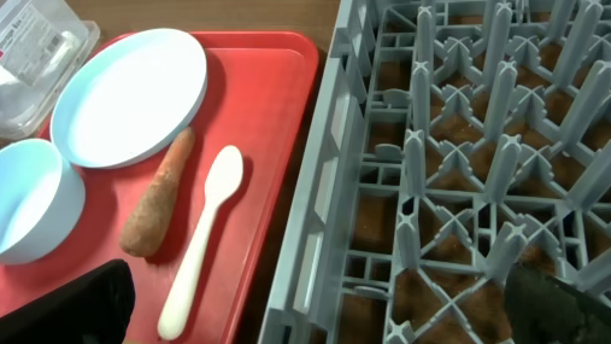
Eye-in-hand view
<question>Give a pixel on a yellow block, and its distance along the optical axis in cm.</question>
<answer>I can't spot any yellow block.</answer>
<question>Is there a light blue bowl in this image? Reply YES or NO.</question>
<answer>YES</answer>
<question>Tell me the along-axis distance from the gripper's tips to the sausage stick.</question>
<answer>approximately 21.0cm</answer>
